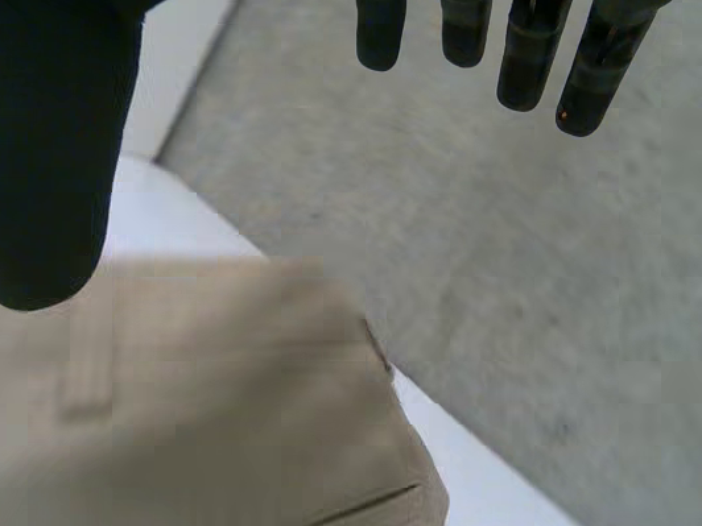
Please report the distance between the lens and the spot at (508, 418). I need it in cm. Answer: Depth: 60.4 cm.
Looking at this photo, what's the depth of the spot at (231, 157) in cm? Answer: That's 85.8 cm.
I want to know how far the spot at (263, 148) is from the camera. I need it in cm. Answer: It's roughly 82.4 cm from the lens.
